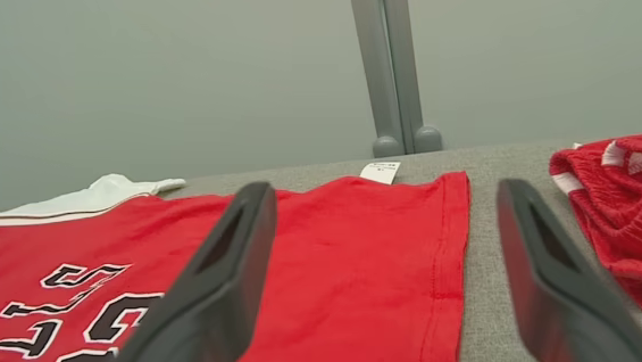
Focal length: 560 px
Point 477,344 appears at a camera distance of 25.7 centimetres.
From the look of it, point 588,49 is 61.8 centimetres from the camera.
The distance between the lens and point 217,153 is 75.3 centimetres.
The z-distance from the camera to point 488,108 is 68.2 centimetres.
